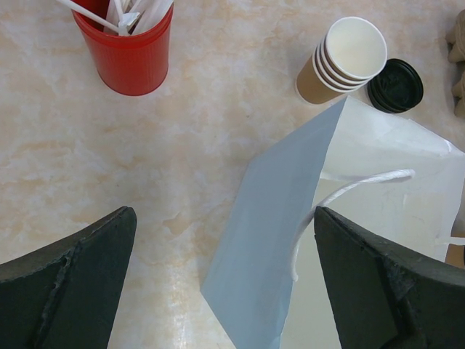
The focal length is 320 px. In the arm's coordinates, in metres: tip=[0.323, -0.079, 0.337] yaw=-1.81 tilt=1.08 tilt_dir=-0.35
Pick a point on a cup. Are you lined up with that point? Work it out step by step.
Cup: at (129, 57)
Where the gripper would land if it went straight down: (181, 231)
Offset right in the image: about -0.073 m
Offset up in the image: about 0.194 m
Image right, in the arm's axes = (cos(yaw), sin(yaw)) = (cos(-1.81), sin(-1.81)) = (-0.237, -0.972)
Image up, in the arm's axes = (-sin(yaw), cos(yaw)) = (0.972, -0.237)
Move = offset right * image right + offset up * image up = -0.073 * (-0.237, -0.972) + 0.194 * (0.972, -0.237) = (0.206, 0.025) m
Goal = tip + move = (0.323, -0.079) + (0.206, 0.025) = (0.529, -0.054) m
Distance to move = sqrt(0.206^2 + 0.025^2) = 0.208 m
Lined up (within 0.02 m)? 0.208 >= 0.02, so no
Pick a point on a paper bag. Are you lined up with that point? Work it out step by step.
Paper bag: at (380, 143)
Where the gripper would land if it went straight down: (181, 231)
Offset right in the image: about 0.143 m
Offset up in the image: about 0.066 m
Image right, in the arm's axes = (cos(yaw), sin(yaw)) = (cos(-1.81), sin(-1.81)) = (-0.237, -0.972)
Image up, in the arm's axes = (-sin(yaw), cos(yaw)) = (0.972, -0.237)
Move = offset right * image right + offset up * image up = 0.143 * (-0.237, -0.972) + 0.066 * (0.972, -0.237) = (0.030, -0.155) m
Goal = tip + move = (0.323, -0.079) + (0.030, -0.155) = (0.353, -0.234) m
Distance to move = sqrt(0.030^2 + (-0.155)^2) = 0.158 m
Lined up (within 0.02 m)? 0.158 >= 0.02, so no
